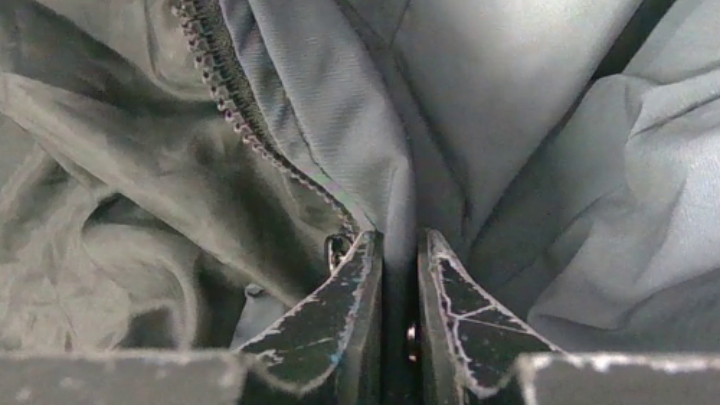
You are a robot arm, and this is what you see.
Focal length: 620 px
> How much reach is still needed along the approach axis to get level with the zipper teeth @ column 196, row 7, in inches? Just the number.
1.5
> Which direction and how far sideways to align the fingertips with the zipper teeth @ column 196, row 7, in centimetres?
left: 4.7
